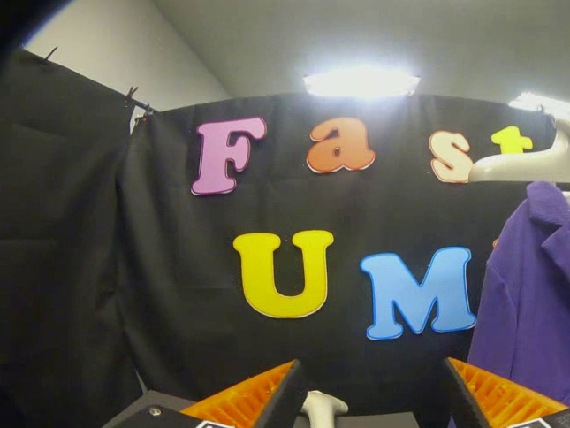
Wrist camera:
camera to pixel (x=432, y=383) distance pls
Report lengths in centimetres. Roughly is fine.
=> That's 70cm.
Looking at this photo, what's the depth of pixel (x=422, y=170)? Report lengths in centimetres. Roughly is fine.
=> Roughly 87cm from the viewpoint.
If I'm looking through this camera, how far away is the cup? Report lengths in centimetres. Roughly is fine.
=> I don't see the cup anywhere in the frame.
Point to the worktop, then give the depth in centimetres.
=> I'd need a view that shows the worktop, and this one doesn't.
